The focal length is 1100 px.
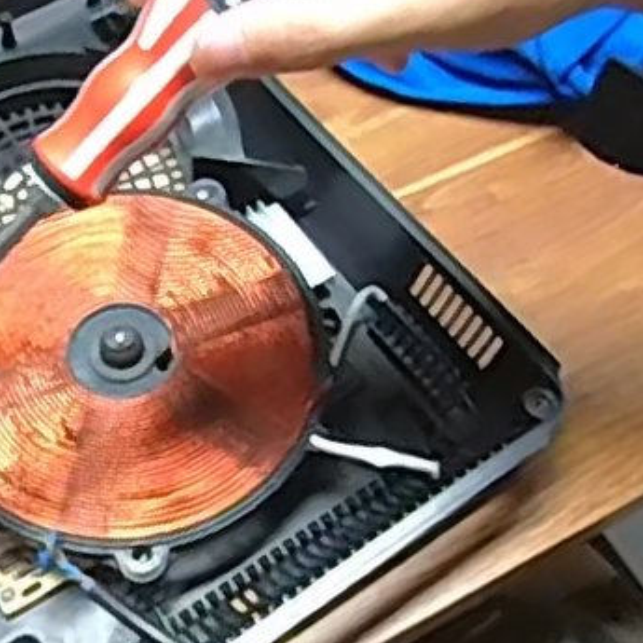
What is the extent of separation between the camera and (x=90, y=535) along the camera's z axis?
39.3 cm

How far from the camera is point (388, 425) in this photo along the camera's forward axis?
18.56 inches

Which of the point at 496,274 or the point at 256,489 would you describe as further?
the point at 496,274

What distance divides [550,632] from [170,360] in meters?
0.284

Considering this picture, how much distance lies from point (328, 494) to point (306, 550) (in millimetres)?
23

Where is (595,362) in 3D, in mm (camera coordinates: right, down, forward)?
(119, 17, 511)

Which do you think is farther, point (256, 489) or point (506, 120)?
point (506, 120)

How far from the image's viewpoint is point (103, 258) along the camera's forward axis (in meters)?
0.454

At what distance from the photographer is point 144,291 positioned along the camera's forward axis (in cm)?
44.6

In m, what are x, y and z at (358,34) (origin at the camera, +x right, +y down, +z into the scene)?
(0.009, -0.071, 0.270)

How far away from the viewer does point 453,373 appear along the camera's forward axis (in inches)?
18.66

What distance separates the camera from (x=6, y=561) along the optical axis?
0.418 metres

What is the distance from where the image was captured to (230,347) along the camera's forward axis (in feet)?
1.436

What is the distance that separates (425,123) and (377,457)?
22.4 cm

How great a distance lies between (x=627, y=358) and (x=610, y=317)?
0.069 feet

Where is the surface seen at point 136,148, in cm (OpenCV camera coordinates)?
(-5.0, -4.7, 29.1)

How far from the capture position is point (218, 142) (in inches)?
20.91

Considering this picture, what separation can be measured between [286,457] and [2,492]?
0.345 feet

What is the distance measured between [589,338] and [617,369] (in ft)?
0.059

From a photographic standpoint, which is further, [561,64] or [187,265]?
[561,64]

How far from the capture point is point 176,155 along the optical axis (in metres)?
0.529
